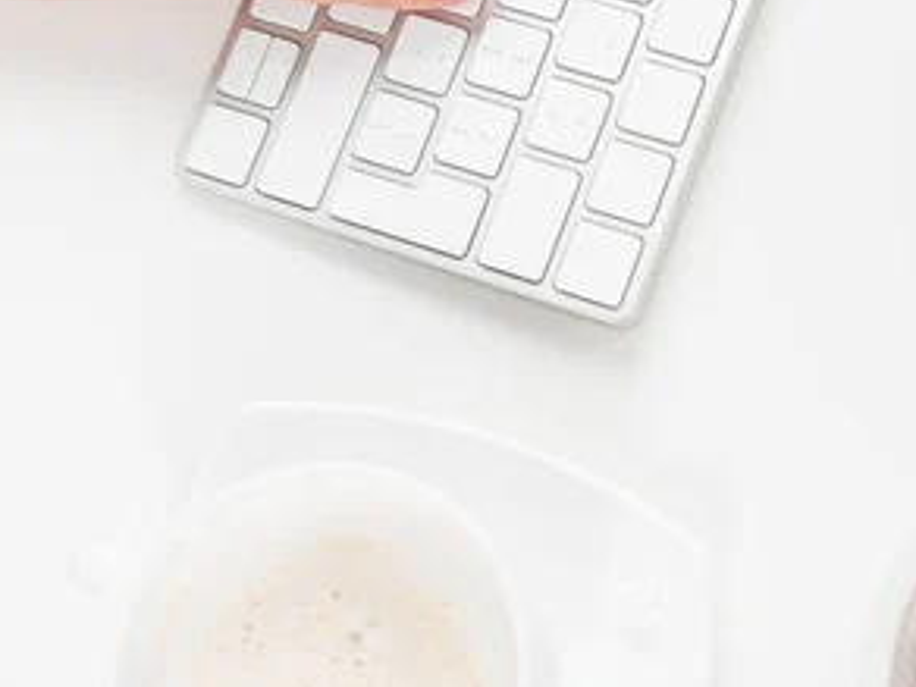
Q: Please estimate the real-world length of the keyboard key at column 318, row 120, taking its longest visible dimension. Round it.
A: 4 centimeters.
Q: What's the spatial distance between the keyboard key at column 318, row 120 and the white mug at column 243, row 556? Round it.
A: 12 centimeters.
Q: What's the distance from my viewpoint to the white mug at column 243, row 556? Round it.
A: 67 centimeters.
